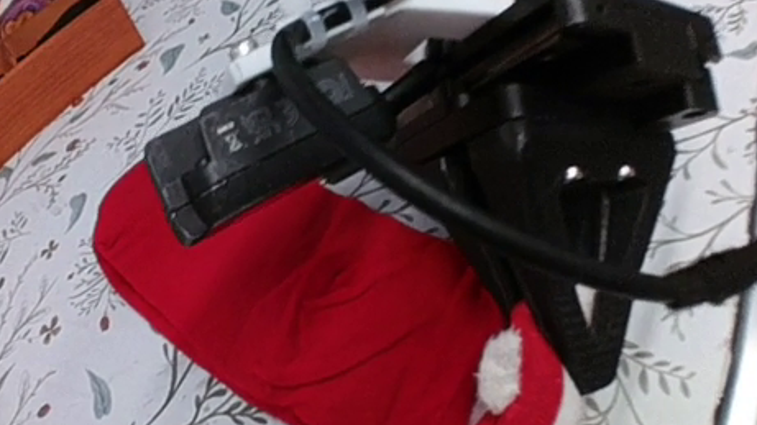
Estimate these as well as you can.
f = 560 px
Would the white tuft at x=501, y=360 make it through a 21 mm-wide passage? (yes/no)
Yes
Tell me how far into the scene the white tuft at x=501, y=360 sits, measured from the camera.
~141 mm
